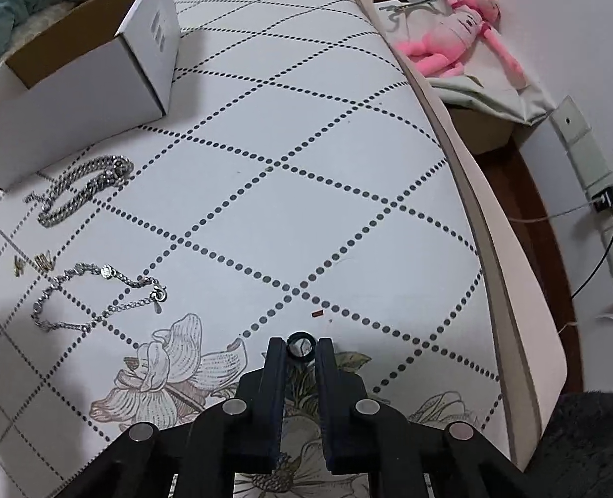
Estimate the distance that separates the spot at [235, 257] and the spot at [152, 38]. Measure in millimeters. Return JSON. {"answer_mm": 147}
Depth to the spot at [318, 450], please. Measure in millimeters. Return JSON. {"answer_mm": 112}
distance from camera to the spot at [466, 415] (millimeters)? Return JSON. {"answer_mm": 113}
